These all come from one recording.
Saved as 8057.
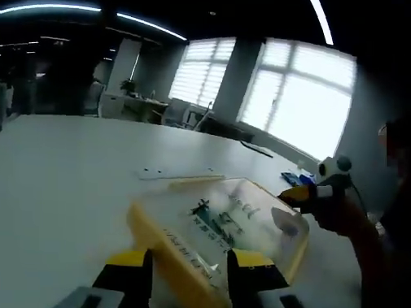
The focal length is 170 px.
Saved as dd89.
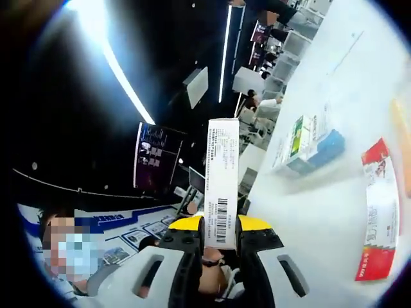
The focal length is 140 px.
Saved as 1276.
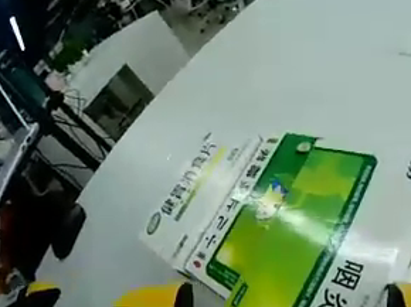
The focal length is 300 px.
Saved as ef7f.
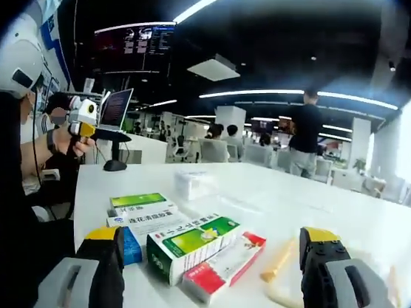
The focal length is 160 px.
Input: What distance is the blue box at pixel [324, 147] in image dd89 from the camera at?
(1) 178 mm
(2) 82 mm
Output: (1) 178 mm
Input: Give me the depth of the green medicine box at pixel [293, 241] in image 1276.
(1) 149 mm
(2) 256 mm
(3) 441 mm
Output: (1) 149 mm
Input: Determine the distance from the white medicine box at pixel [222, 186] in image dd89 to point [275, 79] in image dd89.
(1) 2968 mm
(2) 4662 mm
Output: (1) 2968 mm
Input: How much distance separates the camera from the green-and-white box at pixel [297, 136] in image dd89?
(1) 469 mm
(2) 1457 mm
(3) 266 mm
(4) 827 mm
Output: (3) 266 mm
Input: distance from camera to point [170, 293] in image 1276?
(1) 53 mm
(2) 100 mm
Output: (2) 100 mm
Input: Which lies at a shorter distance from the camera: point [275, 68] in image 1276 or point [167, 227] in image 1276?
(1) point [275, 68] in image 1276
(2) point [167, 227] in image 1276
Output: (2) point [167, 227] in image 1276
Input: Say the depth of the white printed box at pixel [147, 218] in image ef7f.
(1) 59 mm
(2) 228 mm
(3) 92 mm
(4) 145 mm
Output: (2) 228 mm
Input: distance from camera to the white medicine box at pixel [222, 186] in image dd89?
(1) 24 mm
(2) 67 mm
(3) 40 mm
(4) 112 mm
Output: (4) 112 mm
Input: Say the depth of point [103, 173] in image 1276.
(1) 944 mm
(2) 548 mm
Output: (2) 548 mm
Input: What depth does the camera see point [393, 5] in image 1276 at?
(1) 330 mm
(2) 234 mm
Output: (1) 330 mm
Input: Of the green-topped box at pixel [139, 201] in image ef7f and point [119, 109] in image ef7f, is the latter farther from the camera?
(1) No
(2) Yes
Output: (2) Yes
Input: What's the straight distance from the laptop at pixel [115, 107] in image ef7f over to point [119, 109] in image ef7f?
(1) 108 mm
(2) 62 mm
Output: (2) 62 mm
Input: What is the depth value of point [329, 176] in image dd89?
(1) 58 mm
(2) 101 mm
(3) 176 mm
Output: (3) 176 mm
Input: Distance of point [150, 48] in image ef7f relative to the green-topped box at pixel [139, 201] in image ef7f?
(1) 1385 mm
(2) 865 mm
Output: (2) 865 mm
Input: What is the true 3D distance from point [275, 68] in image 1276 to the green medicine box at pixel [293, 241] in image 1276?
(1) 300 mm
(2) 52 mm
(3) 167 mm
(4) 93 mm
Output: (1) 300 mm
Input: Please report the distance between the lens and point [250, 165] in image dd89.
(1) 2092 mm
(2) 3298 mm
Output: (1) 2092 mm
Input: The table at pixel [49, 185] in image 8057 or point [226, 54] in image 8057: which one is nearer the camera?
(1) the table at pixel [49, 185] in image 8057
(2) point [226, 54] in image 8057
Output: (1) the table at pixel [49, 185] in image 8057
